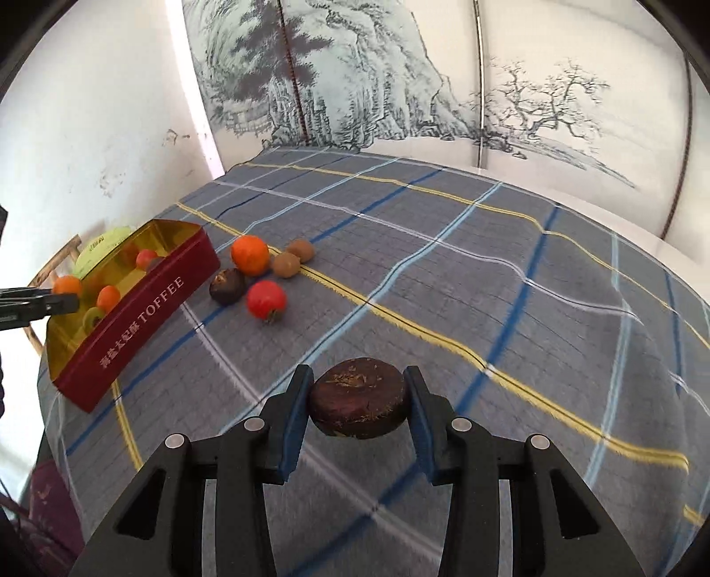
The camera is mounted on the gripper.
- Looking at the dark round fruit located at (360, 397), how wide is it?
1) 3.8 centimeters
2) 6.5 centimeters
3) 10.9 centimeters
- 1
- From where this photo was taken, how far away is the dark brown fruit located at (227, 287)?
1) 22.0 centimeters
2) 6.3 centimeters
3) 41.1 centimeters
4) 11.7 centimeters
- 1
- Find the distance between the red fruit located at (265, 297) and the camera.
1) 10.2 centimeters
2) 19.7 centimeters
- 2
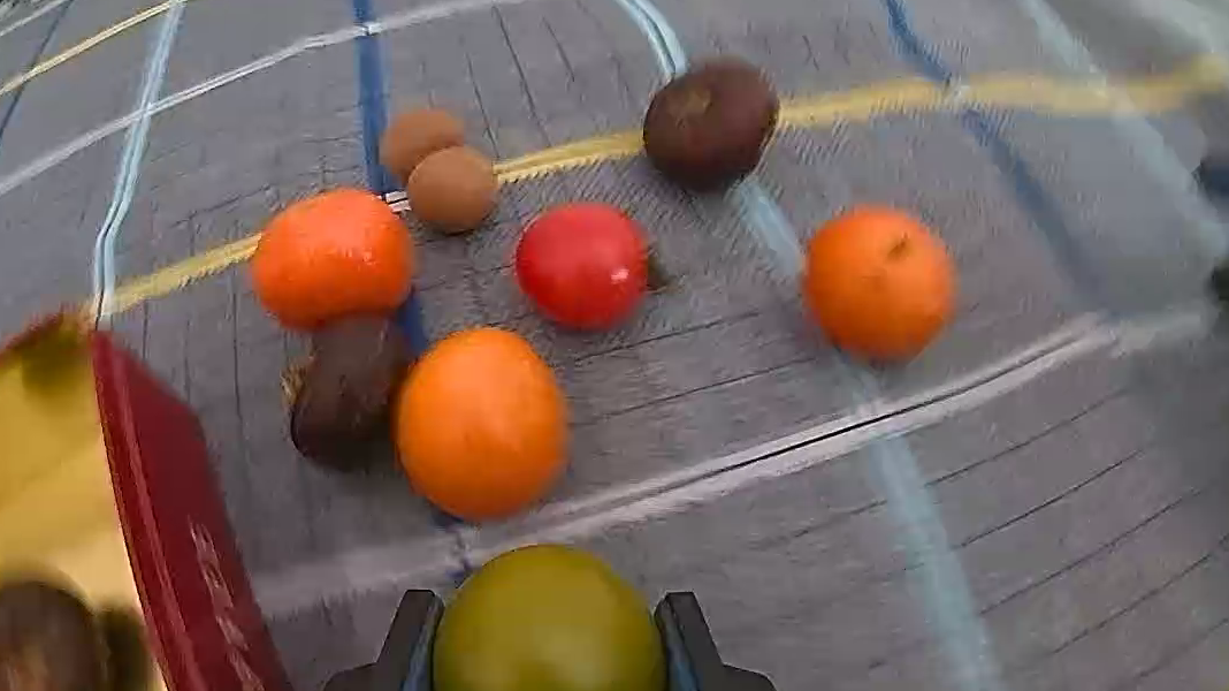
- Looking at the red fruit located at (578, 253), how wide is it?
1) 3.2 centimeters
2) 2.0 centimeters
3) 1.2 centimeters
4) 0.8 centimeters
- 1
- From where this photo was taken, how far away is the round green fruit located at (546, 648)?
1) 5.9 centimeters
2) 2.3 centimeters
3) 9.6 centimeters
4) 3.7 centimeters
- 3
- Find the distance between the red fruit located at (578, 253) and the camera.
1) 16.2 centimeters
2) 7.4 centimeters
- 1
